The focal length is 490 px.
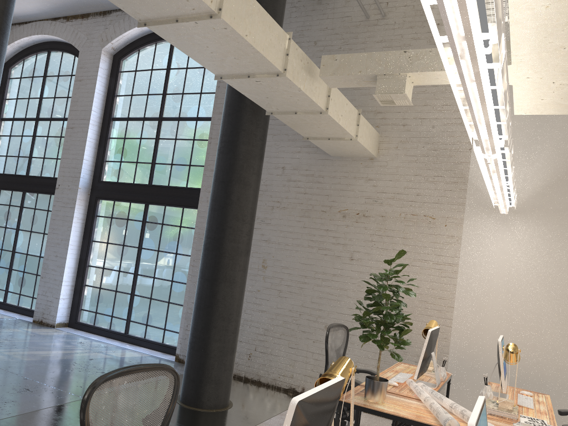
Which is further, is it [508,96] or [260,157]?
[260,157]

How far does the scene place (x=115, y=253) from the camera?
8084 mm

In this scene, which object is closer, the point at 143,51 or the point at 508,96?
the point at 508,96

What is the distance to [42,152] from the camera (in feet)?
30.2

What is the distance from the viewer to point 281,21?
5514 mm

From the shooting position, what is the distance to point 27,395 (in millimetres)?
4750

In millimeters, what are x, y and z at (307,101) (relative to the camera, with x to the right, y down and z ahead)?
(202, -1025, 4225)

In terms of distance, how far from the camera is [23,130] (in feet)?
31.2

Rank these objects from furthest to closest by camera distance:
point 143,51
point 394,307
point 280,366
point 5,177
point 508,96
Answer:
point 5,177 → point 143,51 → point 280,366 → point 394,307 → point 508,96

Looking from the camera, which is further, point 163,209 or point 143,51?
point 143,51

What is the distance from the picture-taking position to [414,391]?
147 inches

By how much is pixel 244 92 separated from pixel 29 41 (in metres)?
7.36

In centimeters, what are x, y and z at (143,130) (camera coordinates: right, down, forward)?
(-233, -149, 816)

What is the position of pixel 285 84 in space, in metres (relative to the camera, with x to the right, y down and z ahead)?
(0.01, -1.08, 3.89)

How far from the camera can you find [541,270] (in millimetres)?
5087

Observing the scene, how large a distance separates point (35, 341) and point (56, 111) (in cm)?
440

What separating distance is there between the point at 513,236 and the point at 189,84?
5.29m

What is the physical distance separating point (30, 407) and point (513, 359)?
163 inches

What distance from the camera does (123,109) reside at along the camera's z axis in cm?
842

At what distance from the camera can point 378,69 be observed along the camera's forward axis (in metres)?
3.67

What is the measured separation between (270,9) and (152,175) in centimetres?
359

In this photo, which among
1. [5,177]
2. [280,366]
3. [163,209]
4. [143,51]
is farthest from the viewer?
[5,177]

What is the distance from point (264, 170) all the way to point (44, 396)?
3.70 m
